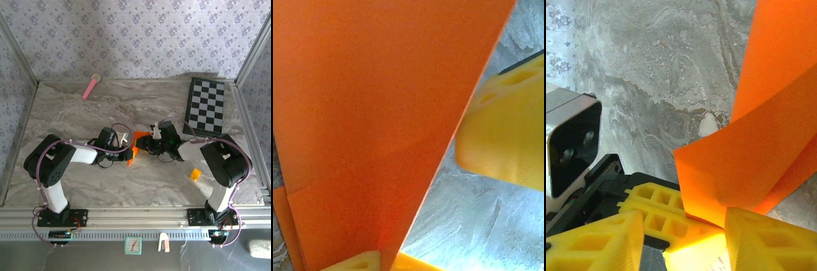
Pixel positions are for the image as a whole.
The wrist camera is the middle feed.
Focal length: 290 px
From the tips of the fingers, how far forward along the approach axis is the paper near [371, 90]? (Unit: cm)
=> 1.7
